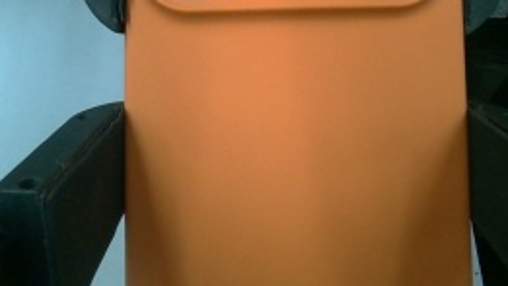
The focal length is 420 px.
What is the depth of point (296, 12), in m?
0.09
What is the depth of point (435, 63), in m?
0.09
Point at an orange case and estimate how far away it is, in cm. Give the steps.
Position in the image: (296, 154)
Endpoints: (125, 101), (464, 101)
Apparent size = 464 - 125 = 339 px
Actual size ≈ 6.8 cm
Distance from the camera = focal length * actual size / apparent size = 420 * 6.8 / 339 = 8.4 cm
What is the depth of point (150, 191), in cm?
8.4
